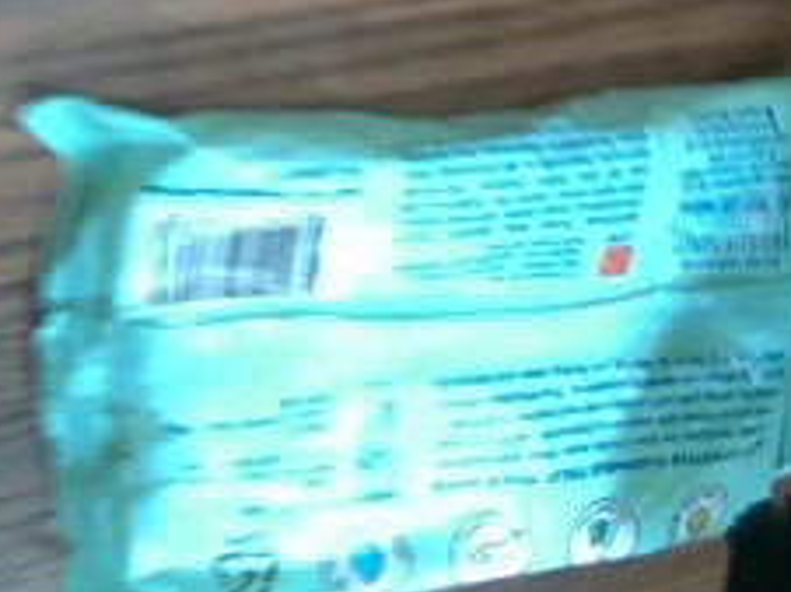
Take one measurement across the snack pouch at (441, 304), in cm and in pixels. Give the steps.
Real size ~ 6.9 cm
Edges: (436, 122), (451, 584)
Size in pixels = sqrt((451 - 436)**2 + (584 - 122)**2) = 462 px
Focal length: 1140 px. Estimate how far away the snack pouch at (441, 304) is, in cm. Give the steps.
Distance from the camera = focal length * real size / size in pixels = 1140 * 6.9 / 462 = 17.0 cm
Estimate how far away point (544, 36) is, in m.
0.177
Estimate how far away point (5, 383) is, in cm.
16.2
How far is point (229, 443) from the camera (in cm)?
15.6
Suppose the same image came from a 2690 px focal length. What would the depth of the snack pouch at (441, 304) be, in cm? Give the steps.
Distance from the camera = focal length * real size / size in pixels = 2690 * 6.9 / 462 = 40.2 cm
